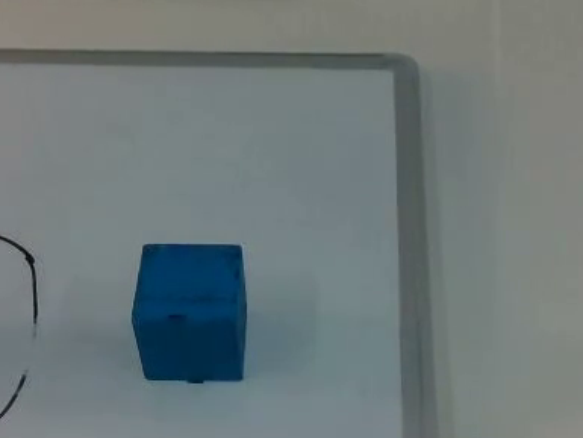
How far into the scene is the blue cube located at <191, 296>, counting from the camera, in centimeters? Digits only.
42.9
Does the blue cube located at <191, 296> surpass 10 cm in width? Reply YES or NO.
NO.
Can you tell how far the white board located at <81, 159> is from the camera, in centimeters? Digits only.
58.0
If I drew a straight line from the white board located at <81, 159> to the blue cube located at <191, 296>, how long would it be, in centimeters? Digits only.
19.5
